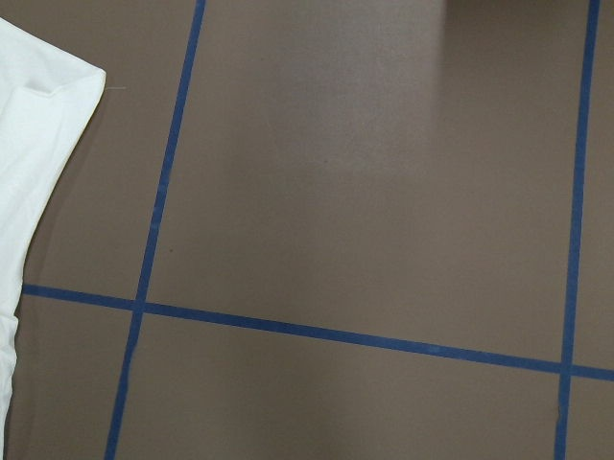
What's the depth of pixel column 131, row 292 in this frame? Answer in m. Return JSON.
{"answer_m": 0.427}
How far from the camera would you say pixel column 476, row 147 is? Answer in m. Return JSON.
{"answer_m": 0.435}
does the camera sit more than 1 m from pixel column 544, row 55
Return JSON.
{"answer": false}
Quick one: depth of pixel column 53, row 240? Answer in m. Return JSON.
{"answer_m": 0.437}
